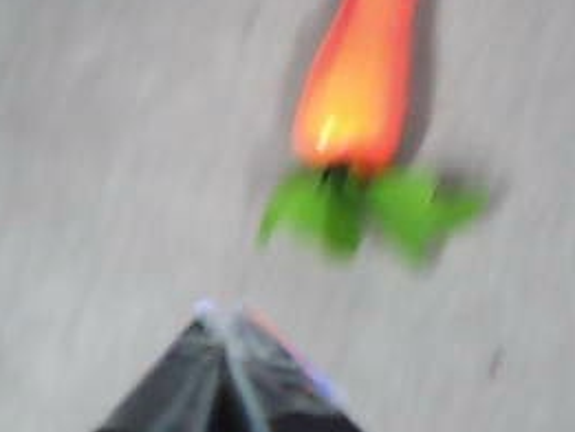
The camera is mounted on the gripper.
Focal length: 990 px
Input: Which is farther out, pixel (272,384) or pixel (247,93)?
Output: pixel (247,93)
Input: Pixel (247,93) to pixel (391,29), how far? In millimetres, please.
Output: 70 mm
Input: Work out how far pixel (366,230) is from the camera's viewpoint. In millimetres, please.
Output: 397 mm
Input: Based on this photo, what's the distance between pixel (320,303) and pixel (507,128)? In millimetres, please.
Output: 100 mm
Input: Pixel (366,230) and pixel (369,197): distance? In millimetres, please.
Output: 26 mm
